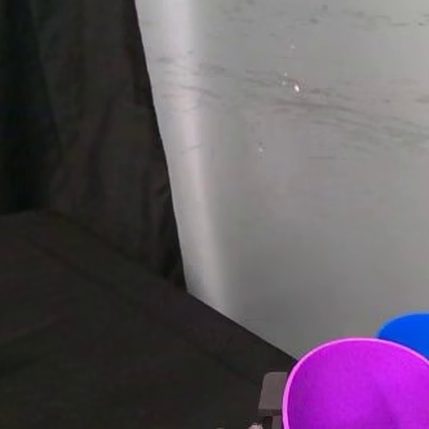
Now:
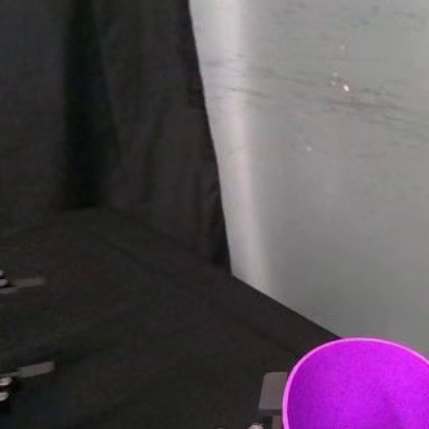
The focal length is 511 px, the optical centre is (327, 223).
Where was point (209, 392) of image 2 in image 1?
[134, 411]
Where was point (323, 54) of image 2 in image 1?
[273, 53]
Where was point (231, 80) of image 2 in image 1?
[181, 78]
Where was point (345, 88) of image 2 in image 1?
[296, 88]
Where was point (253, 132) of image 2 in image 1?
[205, 132]
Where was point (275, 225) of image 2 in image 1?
[229, 228]
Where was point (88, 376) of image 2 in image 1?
[3, 396]
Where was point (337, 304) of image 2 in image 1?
[292, 308]
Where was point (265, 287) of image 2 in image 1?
[219, 292]
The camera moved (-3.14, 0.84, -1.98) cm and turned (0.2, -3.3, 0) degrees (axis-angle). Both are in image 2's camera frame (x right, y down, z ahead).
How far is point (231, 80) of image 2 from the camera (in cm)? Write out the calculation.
In image 1: (181, 78)
Lens distortion: small
Without the rotation = (181, 78) rotated by (-0.2, 3.3, 0) degrees = (212, 82)
Parallax in x = 212 − 231 = -19 px
Pixels from centre = 212 − 327 = -115 px
Depth = (focal length × move right − pixels from centre × move ahead) / parallax = (511 × (-3.14) − (-115) × (-1.98)) / (-19) = (-1604.54 − 227.7) / (-19) = -1832.24 / (-19) = 96.4 cm
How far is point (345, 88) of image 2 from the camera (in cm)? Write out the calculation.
In image 1: (296, 88)
Lens distortion: small
Without the rotation = (296, 88) rotated by (-0.2, 3.3, 0) degrees = (325, 90)
Parallax in x = 325 − 345 = -20 px
Pixels from centre = 325 − 327 = -2 px
Depth = (focal length × move right − pixels from centre × move ahead) / parallax = (511 × (-3.14) − (-2) × (-1.98)) / (-20) = (-1604.54 − 3.96) / (-20) = -1608.5 / (-20) = 80.4 cm
